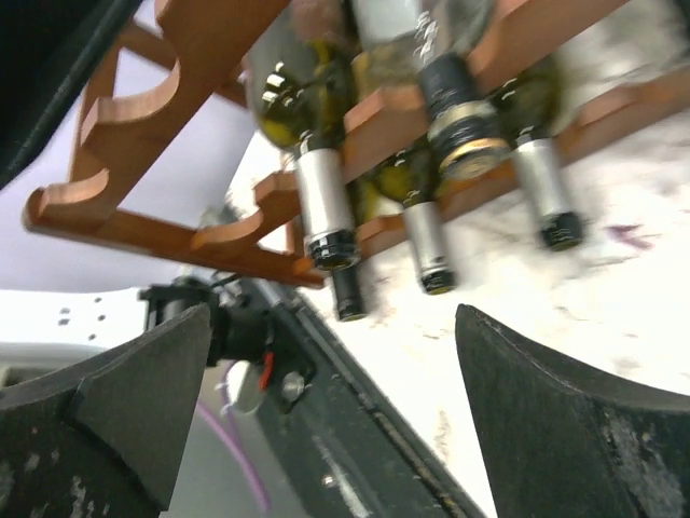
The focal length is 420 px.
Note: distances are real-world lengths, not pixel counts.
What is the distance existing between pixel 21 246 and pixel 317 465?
0.510 metres

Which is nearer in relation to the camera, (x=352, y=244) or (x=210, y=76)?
(x=210, y=76)

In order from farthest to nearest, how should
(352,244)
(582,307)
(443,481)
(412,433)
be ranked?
(412,433)
(443,481)
(582,307)
(352,244)

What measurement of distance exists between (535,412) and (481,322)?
0.039 metres

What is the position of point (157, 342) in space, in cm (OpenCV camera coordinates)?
(-5.0, 2.1, 11.0)

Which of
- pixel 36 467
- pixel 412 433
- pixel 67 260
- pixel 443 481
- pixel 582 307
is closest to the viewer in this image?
pixel 36 467

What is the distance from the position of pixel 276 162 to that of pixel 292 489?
40.5cm

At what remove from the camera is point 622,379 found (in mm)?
83

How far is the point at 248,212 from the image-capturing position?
61.3cm

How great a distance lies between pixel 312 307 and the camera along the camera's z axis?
472mm

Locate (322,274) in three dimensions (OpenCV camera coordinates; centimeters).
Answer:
(-2.7, 1.3, 44.7)

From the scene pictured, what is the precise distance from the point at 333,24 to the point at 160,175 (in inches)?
18.35

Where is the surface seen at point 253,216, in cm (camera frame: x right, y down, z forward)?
(-7.3, -3.5, 32.8)

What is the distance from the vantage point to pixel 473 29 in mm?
195

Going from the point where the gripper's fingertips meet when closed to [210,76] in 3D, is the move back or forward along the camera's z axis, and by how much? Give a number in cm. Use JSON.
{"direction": "forward", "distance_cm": 4.3}

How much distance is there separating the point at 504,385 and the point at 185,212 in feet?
2.188

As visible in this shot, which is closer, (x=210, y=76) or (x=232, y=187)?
(x=210, y=76)

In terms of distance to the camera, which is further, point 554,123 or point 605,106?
point 554,123

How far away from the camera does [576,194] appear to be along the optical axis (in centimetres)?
29.0

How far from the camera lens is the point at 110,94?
0.358 meters

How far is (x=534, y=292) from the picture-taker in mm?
298

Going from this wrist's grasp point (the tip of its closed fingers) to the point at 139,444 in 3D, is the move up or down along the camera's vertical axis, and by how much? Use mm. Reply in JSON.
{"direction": "down", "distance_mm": 24}

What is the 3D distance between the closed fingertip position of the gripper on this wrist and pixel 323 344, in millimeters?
304

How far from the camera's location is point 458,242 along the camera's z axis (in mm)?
351

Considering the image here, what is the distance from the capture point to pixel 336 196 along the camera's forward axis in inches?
9.79

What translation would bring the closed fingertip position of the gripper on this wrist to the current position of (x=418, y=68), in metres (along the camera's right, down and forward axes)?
(0.040, -0.114, 0.056)
